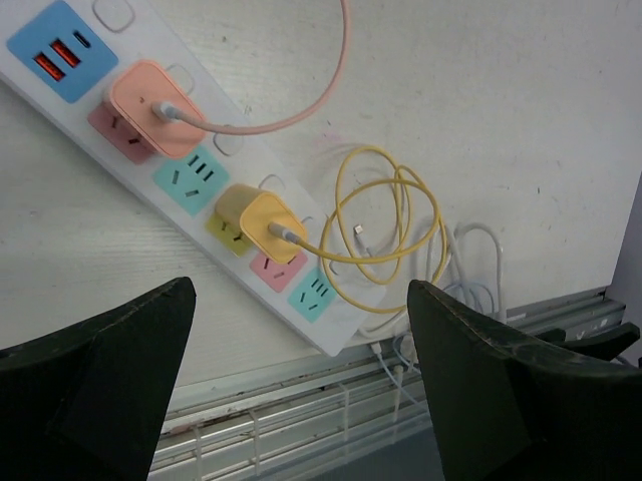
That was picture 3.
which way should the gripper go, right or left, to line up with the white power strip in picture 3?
left
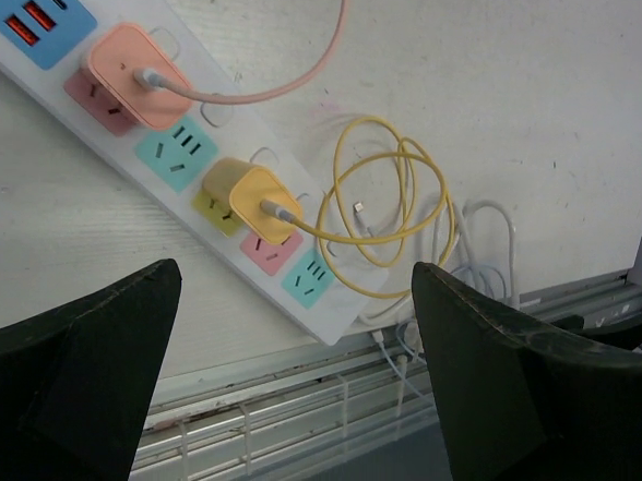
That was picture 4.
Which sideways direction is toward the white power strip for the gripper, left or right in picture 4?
left
